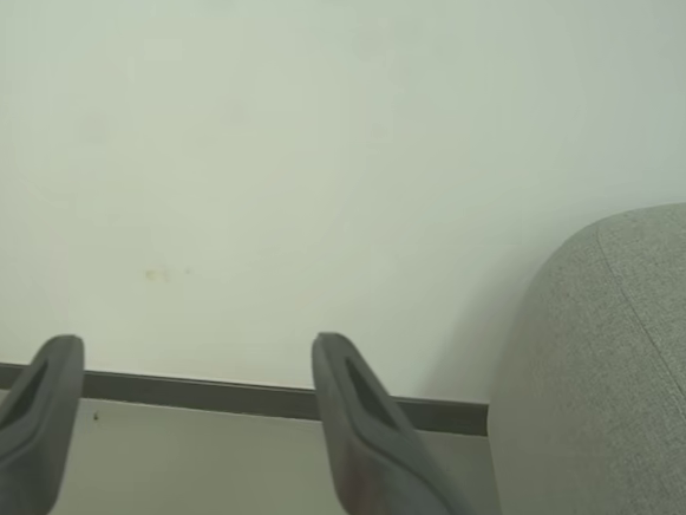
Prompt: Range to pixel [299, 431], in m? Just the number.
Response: 0.700

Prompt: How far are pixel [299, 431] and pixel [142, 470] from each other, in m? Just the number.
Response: 0.198

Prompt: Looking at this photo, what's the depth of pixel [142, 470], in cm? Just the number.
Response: 63.9

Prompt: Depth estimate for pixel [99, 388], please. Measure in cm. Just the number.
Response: 72.5

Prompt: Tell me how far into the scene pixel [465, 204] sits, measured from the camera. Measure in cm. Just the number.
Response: 56.5

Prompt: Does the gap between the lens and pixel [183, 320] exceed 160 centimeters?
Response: nope

